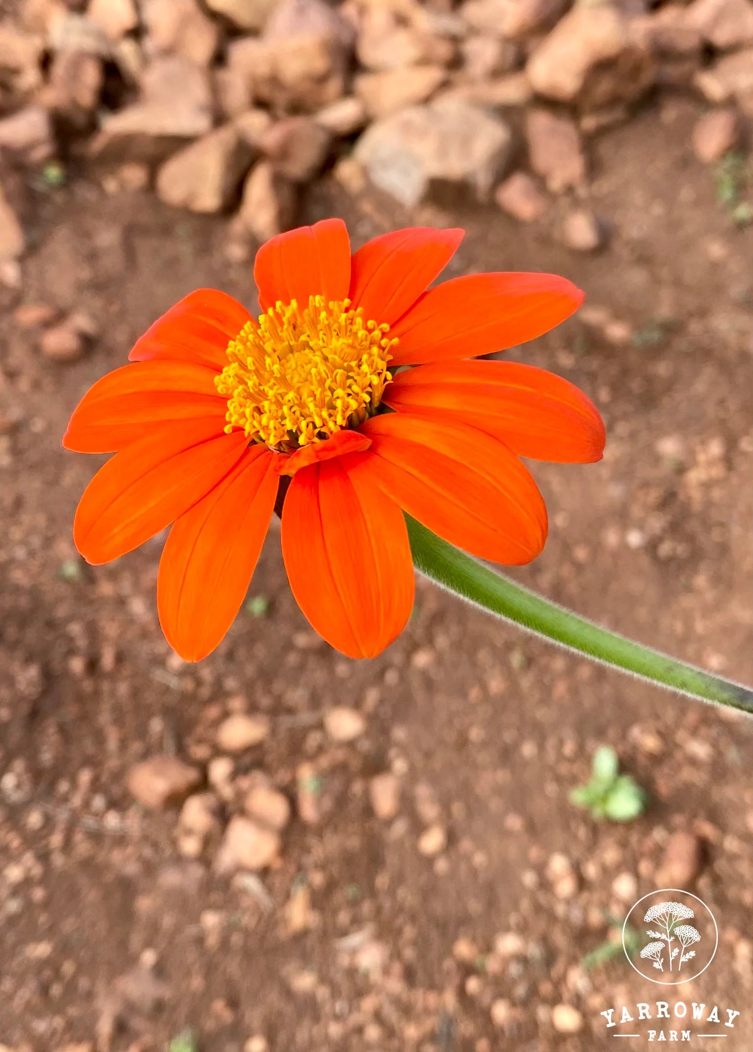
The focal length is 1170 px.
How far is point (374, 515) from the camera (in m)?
0.141
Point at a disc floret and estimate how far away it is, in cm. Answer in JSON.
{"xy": [306, 374], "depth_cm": 15.2}
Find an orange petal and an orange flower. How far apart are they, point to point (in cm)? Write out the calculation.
Orange petal: at (507, 406), depth ≈ 14.6 cm
Orange flower: at (329, 433), depth ≈ 15.0 cm
Offset in the image plane ≈ 2.3 cm
Depth offset = 15.0 - 14.6 = 0.4 cm
Total distance = sqrt(offset in the image plane^2 + depth offset^2) = sqrt(2.3^2 + 0.4^2) = 2.3 cm
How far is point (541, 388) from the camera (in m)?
0.148
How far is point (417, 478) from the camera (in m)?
0.143
